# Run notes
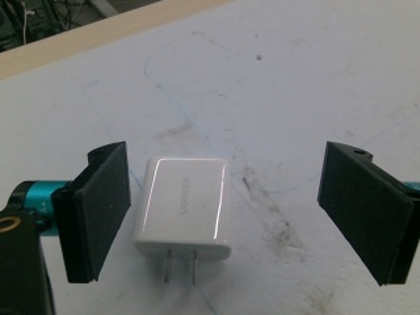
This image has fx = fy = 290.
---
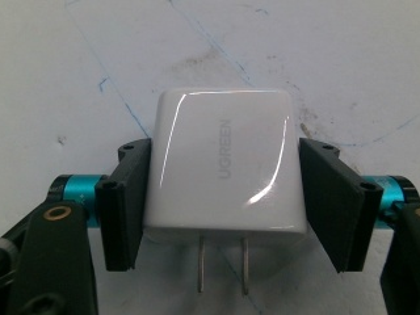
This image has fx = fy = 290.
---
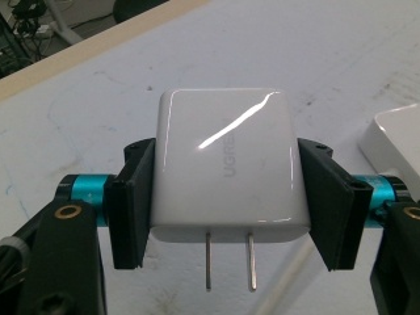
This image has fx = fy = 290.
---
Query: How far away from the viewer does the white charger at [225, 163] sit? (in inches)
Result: Approximately 3 in.
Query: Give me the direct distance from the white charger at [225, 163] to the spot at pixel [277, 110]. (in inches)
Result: Roughly 1 in.
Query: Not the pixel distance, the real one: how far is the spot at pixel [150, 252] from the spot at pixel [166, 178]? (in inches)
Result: It comes to 5 in.
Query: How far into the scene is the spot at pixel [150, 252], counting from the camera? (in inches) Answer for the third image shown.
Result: 7 in, roughly.
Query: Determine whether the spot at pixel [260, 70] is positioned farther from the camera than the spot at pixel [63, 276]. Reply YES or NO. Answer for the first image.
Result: YES.
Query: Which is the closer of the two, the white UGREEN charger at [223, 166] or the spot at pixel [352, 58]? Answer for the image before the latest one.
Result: The nearer one is the white UGREEN charger at [223, 166].
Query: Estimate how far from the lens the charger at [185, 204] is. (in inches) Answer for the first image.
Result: About 6 in from the camera.
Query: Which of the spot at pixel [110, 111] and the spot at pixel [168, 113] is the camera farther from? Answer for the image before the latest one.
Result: The spot at pixel [110, 111] sits farther back.
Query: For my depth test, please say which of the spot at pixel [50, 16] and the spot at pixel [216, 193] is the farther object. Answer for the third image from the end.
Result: That would be the spot at pixel [50, 16].
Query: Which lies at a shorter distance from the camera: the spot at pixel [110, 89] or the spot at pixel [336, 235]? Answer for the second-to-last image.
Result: It's the spot at pixel [336, 235].
